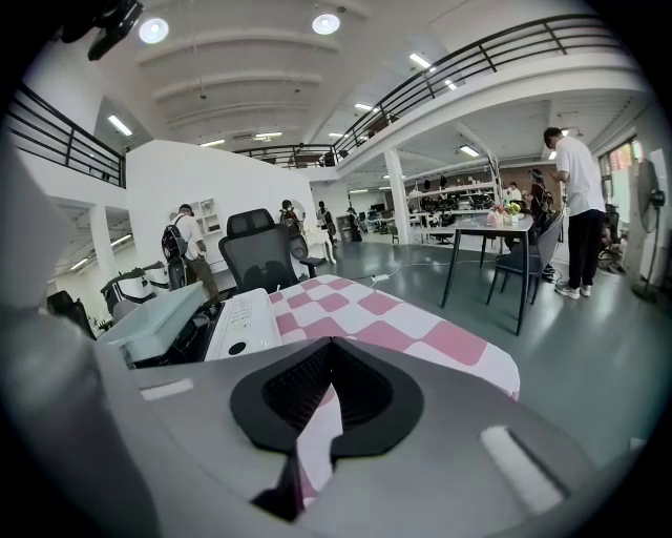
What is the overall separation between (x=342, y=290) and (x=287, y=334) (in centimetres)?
20.3

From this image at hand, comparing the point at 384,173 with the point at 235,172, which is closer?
the point at 235,172

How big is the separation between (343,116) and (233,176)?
19.163 ft

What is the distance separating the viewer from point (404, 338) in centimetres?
23.2

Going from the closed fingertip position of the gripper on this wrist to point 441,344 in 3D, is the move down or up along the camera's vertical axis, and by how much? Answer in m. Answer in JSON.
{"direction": "down", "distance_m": 0.070}

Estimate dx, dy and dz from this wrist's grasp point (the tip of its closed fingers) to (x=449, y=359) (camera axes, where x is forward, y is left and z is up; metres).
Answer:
(0.063, -0.164, -0.080)

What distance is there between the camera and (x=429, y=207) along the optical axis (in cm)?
296.6

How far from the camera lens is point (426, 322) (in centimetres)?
25.1

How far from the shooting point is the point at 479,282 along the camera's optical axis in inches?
58.66

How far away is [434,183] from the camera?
11.140 feet

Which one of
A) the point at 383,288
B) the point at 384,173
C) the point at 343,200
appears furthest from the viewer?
the point at 343,200

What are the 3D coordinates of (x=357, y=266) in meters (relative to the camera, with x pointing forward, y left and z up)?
(3.041, -0.432, -0.067)

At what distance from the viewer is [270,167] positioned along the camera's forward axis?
2.97 meters

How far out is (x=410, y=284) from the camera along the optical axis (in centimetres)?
192.3

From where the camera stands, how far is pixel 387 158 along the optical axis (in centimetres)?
322.0

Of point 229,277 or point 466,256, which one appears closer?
point 466,256

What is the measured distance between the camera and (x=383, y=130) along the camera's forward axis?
2.88 metres

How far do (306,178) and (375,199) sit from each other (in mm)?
4008

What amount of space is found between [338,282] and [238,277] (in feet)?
2.81

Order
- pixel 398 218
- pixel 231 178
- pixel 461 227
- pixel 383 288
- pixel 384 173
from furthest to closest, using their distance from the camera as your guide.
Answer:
pixel 384 173 → pixel 398 218 → pixel 231 178 → pixel 383 288 → pixel 461 227

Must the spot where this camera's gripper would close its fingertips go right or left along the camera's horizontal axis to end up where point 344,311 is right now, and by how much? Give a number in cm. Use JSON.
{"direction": "right", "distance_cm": 2.9}

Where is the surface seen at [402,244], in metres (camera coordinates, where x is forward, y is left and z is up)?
(3.794, -1.698, 0.468)

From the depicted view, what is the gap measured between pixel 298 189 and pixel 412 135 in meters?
2.68

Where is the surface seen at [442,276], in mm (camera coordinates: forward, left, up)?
(1869, -1428, -187)

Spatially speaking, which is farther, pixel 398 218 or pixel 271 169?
pixel 398 218

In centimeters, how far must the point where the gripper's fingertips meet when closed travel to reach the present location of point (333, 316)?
23.9

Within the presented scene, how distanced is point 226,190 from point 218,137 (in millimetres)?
5824
